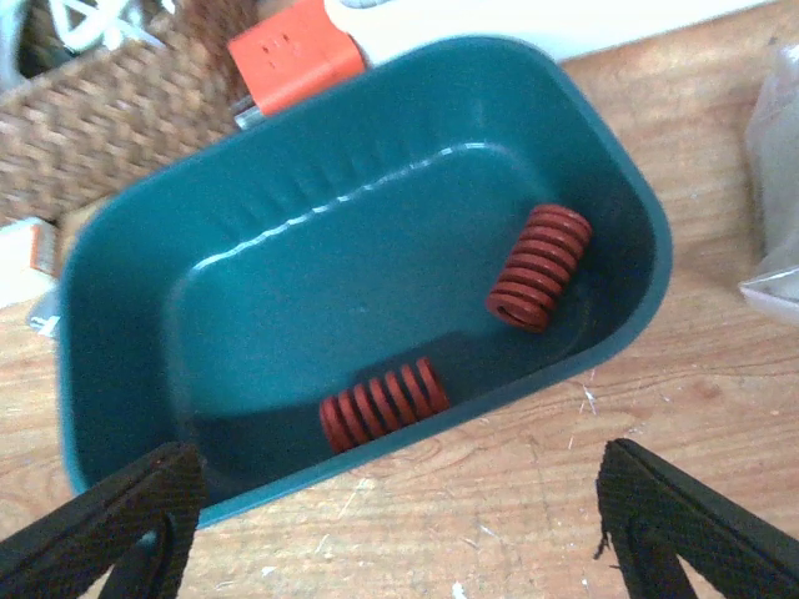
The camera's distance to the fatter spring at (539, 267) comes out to 8.2in.
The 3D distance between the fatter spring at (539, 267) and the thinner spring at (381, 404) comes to 3.5in.
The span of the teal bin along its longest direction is 9.6in.
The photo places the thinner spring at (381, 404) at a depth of 7.9in.
